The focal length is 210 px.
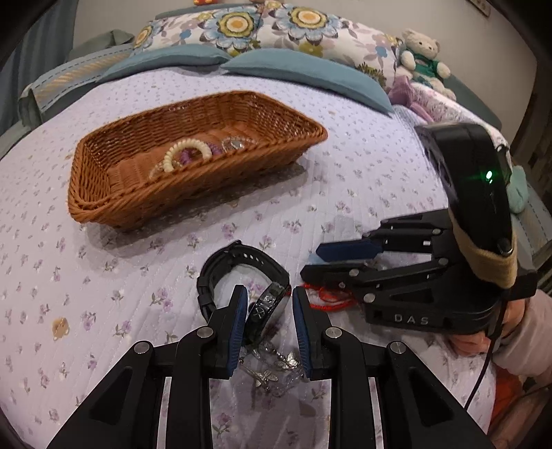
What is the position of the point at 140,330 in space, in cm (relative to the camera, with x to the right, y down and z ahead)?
(-9.3, 6.7, 11.9)

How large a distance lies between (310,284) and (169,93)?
64.4cm

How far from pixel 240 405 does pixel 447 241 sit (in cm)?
17.9

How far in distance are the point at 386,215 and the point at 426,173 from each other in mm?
263

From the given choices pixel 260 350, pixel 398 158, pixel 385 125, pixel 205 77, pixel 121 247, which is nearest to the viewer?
pixel 260 350

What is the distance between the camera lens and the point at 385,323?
0.101 m

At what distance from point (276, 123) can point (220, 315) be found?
0.280m

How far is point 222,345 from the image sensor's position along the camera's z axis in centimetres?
7.4

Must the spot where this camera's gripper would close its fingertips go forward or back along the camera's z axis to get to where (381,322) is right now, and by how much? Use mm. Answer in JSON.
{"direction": "back", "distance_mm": 28}

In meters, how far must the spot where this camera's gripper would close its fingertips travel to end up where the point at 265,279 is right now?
0.039

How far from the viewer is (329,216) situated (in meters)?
0.227

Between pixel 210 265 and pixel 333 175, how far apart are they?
21.0cm

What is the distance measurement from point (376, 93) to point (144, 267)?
837 millimetres

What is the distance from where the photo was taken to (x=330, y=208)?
0.234 meters

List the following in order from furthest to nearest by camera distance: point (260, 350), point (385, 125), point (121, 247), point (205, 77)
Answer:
1. point (205, 77)
2. point (385, 125)
3. point (121, 247)
4. point (260, 350)

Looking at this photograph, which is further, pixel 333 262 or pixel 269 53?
pixel 269 53

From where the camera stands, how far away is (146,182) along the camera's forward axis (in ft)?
0.444

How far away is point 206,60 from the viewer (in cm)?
54.8

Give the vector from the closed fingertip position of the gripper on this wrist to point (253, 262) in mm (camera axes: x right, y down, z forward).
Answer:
(-14, -14, 37)

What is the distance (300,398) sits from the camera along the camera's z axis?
11.0 cm

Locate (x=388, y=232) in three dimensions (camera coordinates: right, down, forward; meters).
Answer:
(0.098, -0.003, 0.160)

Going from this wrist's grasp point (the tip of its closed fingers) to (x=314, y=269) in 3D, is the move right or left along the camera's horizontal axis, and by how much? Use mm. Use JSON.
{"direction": "right", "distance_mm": 33}

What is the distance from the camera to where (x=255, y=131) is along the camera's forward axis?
310 mm

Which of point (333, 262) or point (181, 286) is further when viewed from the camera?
point (333, 262)

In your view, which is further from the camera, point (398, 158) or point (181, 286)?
point (398, 158)

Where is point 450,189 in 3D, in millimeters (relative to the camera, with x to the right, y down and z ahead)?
(95, -25, 82)

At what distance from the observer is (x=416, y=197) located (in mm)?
286
